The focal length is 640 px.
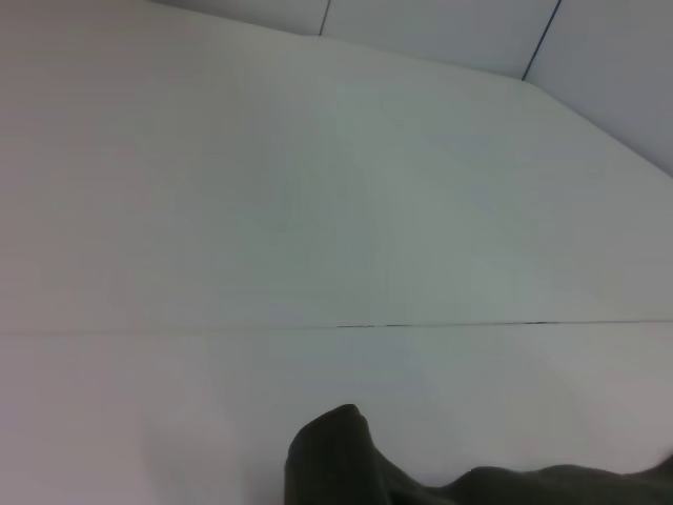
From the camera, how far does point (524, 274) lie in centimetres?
47.6

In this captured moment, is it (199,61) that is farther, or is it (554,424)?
(199,61)

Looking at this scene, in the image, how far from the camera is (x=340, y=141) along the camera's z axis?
587mm

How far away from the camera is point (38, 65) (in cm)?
51.7

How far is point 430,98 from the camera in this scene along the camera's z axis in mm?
806

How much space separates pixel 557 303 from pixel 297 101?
1.080 ft

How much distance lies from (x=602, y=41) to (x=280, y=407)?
0.883 metres

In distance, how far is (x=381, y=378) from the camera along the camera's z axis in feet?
1.068

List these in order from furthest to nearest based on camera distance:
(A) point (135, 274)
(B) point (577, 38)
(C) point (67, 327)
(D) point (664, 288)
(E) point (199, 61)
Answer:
(B) point (577, 38) > (E) point (199, 61) > (D) point (664, 288) > (A) point (135, 274) > (C) point (67, 327)

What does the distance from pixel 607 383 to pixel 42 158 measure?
14.61 inches

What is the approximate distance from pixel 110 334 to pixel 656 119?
841mm

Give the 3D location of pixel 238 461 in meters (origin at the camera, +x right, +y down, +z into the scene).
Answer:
(-0.036, 0.081, 0.256)

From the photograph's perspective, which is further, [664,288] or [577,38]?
[577,38]

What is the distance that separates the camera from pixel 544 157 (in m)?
0.747

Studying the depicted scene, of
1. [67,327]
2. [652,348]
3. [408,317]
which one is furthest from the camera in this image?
[652,348]

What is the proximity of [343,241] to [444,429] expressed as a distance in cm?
16.2

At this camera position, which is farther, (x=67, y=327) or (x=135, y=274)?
(x=135, y=274)

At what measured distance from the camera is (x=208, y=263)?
0.363m

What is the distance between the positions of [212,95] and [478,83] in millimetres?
511

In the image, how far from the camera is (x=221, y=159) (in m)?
0.479

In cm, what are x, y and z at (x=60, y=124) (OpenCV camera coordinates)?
(-18.6, -9.1, 44.7)

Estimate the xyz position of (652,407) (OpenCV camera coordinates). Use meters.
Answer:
(0.190, 0.089, 0.381)

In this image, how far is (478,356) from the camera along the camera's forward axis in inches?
14.55
